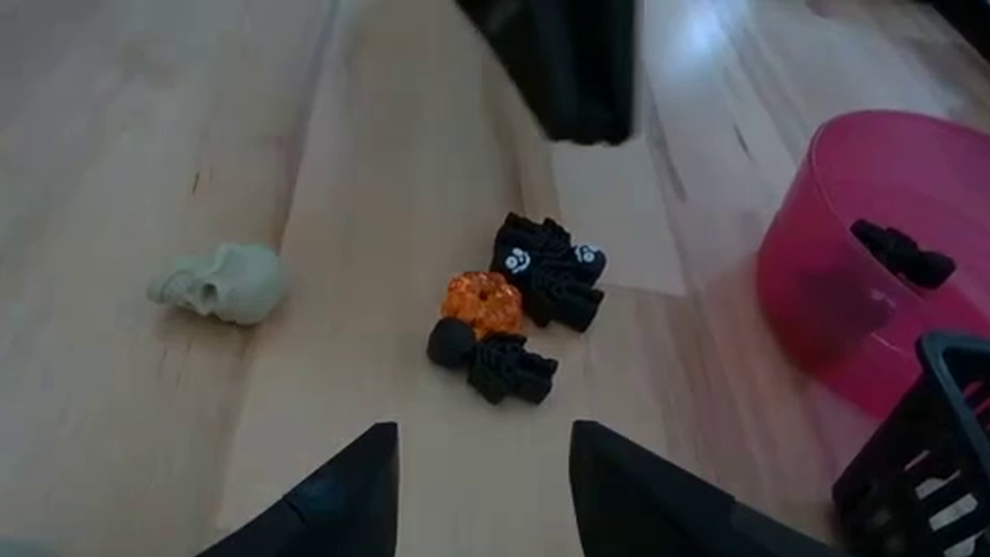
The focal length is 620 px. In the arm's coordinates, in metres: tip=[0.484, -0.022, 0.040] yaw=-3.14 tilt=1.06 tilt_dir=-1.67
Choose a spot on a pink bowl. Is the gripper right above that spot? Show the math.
Pink bowl: pixel (902, 170)
Spot straight below the gripper: (436, 540)
Offset right in the picture ~ 0.167 m
Offset up in the picture ~ 0.137 m
Picture right, in the arm's axes = (cos(yaw), sin(yaw)) = (cos(-3.14), sin(-3.14)) = (-1.000, -0.002)
Picture up, in the arm's axes = (-sin(yaw), cos(yaw)) = (0.002, -1.000)
Move = offset right * picture right + offset up * picture up = 0.167 * (-1.000, -0.002) + 0.137 * (0.002, -1.000) = (-0.167, -0.137) m
Target = tip + move = (0.484, -0.022) + (-0.167, -0.137) = (0.317, -0.159) m
Distance to move = sqrt((-0.167)**2 + (-0.137)**2) = 0.216 m
Lined up (within 0.02 m)? 0.216 >= 0.02, so no
